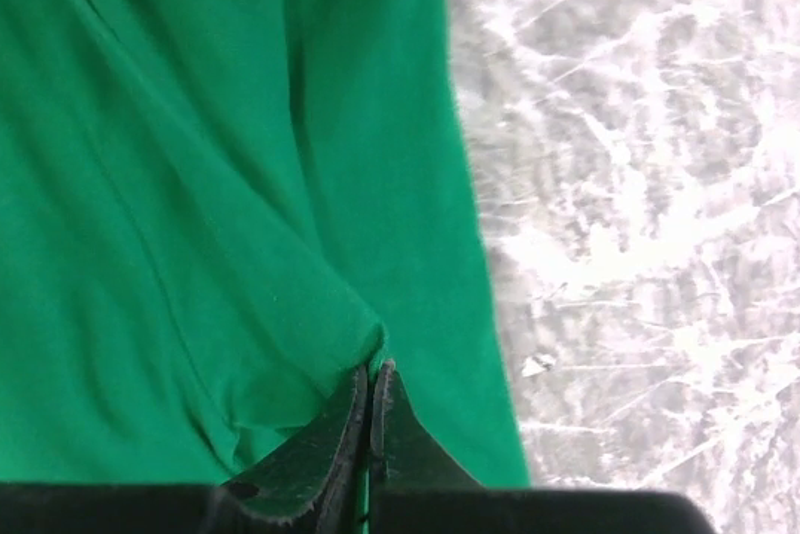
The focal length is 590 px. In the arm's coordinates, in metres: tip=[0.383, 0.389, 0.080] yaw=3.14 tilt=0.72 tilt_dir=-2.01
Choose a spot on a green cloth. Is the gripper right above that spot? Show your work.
Green cloth: pixel (192, 203)
Spot straight below the gripper: (340, 347)
Gap right in the image ≈ -0.039 m
Gap up in the image ≈ 0.044 m
Image right, in the arm's axes = (cos(yaw), sin(yaw)) = (cos(3.14), sin(3.14)) = (-1.000, 0.002)
Image up, in the arm's axes = (-sin(yaw), cos(yaw)) = (-0.002, -1.000)
Move = gap right × image right + gap up × image up = -0.039 × (-1.000, 0.002) + 0.044 × (-0.002, -1.000) = (0.039, -0.044) m
Target = tip + move = (0.383, 0.389) + (0.039, -0.044) = (0.422, 0.345) m
Distance to move = √(0.039² + (-0.044)²) = 0.059 m
Lined up (within 0.02 m)? 0.059 ≥ 0.02, so no
